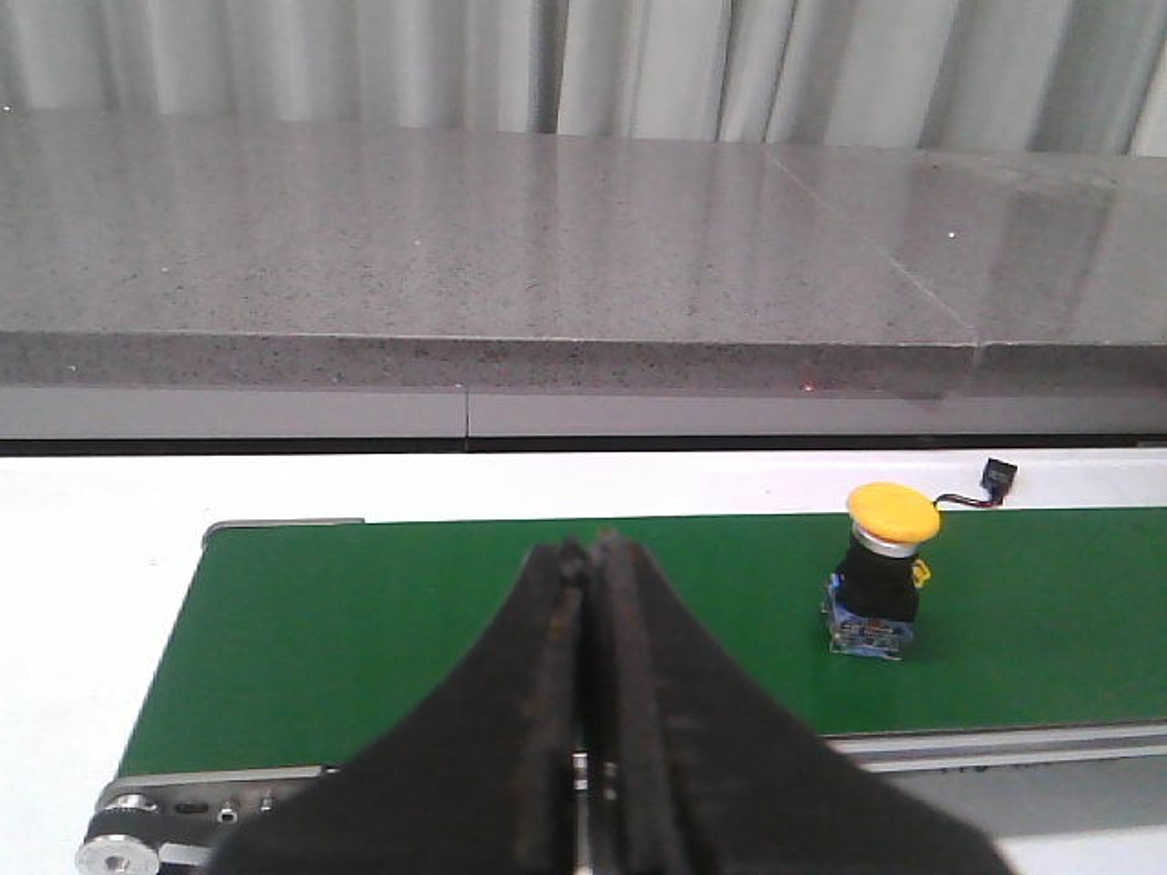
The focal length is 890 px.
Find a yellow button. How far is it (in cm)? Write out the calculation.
Position in the image: (894, 511)
Edge pixels: (850, 513), (938, 513)
Size in the image = 938 − 850 = 88 px
True size ≈ 3.7 cm
Distance = focal length × true size ÷ size in the image = 890 × 3.7 ÷ 88 = 37.4 cm
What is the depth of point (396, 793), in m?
0.06
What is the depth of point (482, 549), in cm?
45.6
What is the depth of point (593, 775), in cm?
9.9
